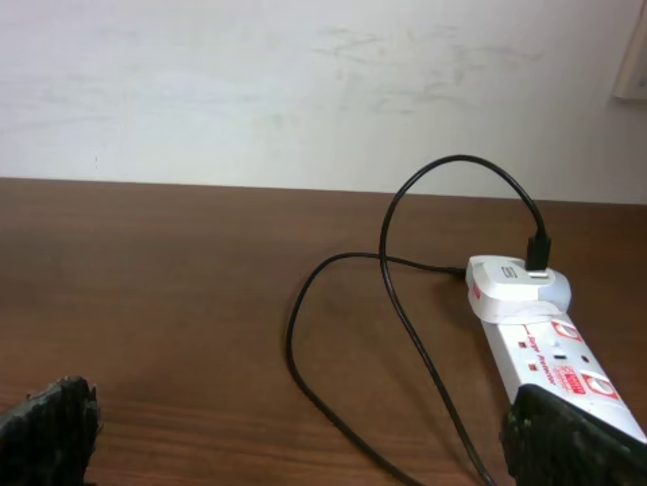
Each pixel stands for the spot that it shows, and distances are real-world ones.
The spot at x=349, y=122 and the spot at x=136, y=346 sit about 38.5 centimetres from each other.
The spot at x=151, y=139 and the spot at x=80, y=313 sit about 30.6 centimetres from each other.
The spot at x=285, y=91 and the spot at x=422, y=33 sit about 18.1 centimetres from each other.
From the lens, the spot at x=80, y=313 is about 37.8 centimetres away.
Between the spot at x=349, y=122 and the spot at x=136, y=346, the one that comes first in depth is the spot at x=136, y=346.
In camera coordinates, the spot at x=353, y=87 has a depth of 55.8 centimetres.
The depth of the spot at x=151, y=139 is 60.1 centimetres.
